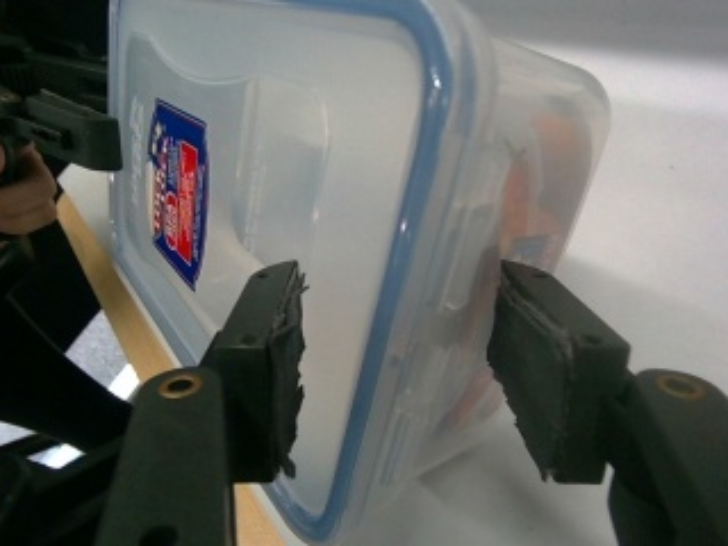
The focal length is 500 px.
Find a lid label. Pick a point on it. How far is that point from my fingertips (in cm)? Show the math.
Where the fingertips would meet: at (392, 310), depth ≈ 11.2 cm
Lid label: at (178, 130), depth ≈ 18.6 cm
Forward = object depth − fingertip depth = 18.6 − 11.2 = 7.4 cm
Right of the fingertips ≈ -7.5 cm
Down from the fingertips ≈ -6.2 cm
Distance = √(forward² + right² + down²) = √(7.4² + (-7.5)² + (-6.2)²) = 12.2 cm
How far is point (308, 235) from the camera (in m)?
0.121
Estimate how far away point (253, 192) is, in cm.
15.1
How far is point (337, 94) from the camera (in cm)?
10.0
